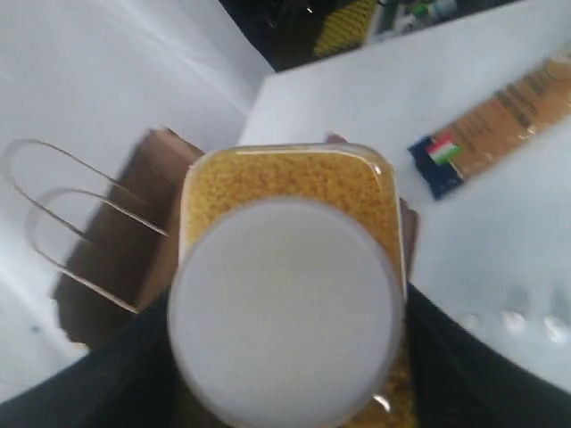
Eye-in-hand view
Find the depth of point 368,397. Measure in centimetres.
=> 6.9
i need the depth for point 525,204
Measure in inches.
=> 19.7
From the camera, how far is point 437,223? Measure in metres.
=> 0.560
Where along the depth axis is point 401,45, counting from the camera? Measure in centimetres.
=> 84.2
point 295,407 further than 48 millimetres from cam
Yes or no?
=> yes
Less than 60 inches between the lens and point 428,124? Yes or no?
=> yes
